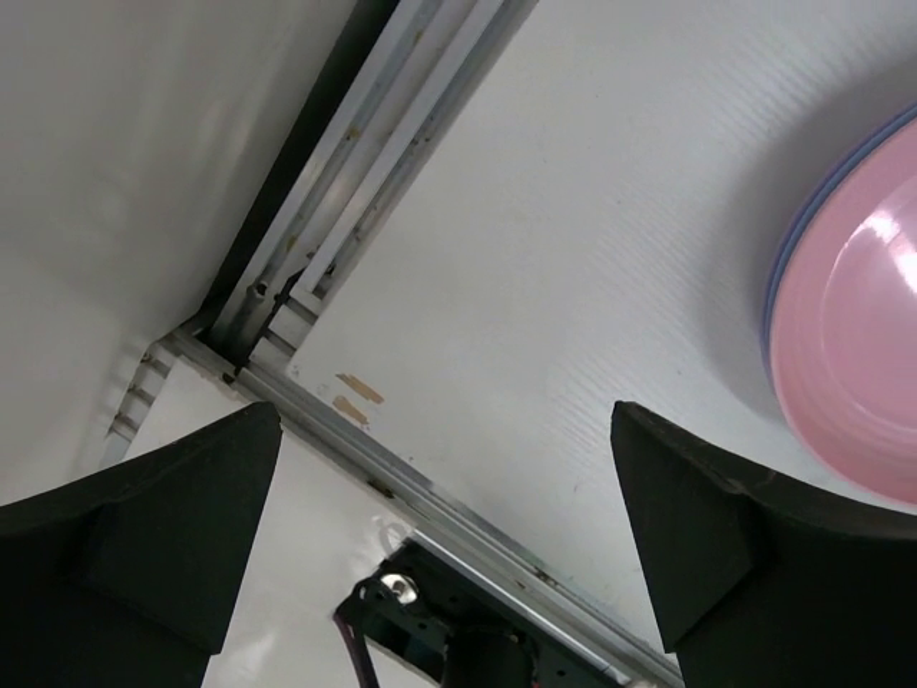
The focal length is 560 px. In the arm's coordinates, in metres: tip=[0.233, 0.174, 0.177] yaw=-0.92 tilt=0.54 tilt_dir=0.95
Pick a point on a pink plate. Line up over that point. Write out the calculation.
Pink plate: at (846, 308)
Where the gripper would land: (505, 270)
Error right in the image ≈ 0.168 m
Error up in the image ≈ -0.012 m
Image right, in the arm's axes = (cos(yaw), sin(yaw)) = (cos(-0.92), sin(-0.92)) = (0.606, -0.796)
Image up, in the arm's axes = (-sin(yaw), cos(yaw)) = (0.796, 0.606)
Move = error right × image right + error up × image up = 0.168 × (0.606, -0.796) + (-0.012) × (0.796, 0.606) = (0.092, -0.141) m
New position = tip + move = (0.233, 0.174) + (0.092, -0.141) = (0.325, 0.033) m
Length of the move = √(0.092² + (-0.141)²) = 0.168 m
Already lined up (within 0.02 m)? 0.168 ≥ 0.02, so no
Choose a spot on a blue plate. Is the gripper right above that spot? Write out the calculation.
Blue plate: at (797, 228)
Where the gripper would land: (505, 270)
Error right in the image ≈ 0.134 m
Error up in the image ≈ 0.027 m
Image right, in the arm's axes = (cos(yaw), sin(yaw)) = (cos(-0.92), sin(-0.92)) = (0.606, -0.796)
Image up, in the arm's axes = (-sin(yaw), cos(yaw)) = (0.796, 0.606)
Move = error right × image right + error up × image up = 0.134 × (0.606, -0.796) + 0.027 × (0.796, 0.606) = (0.103, -0.090) m
New position = tip + move = (0.233, 0.174) + (0.103, -0.090) = (0.336, 0.084) m
Length of the move = √(0.103² + (-0.090)²) = 0.137 m
Lined up (within 0.02 m)? 0.137 ≥ 0.02, so no
